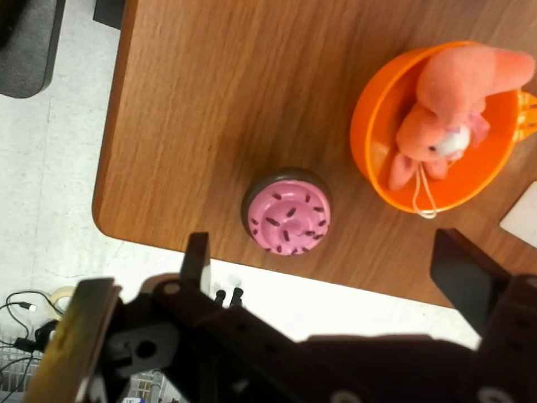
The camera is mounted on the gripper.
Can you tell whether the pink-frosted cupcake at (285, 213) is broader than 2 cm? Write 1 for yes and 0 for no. 1
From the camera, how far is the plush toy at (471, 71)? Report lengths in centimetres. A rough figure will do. Maybe 18 cm.
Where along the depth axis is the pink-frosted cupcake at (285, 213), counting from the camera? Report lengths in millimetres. Roughly 204 mm.
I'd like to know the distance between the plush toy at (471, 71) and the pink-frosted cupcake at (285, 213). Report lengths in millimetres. Around 104 mm, point to point.
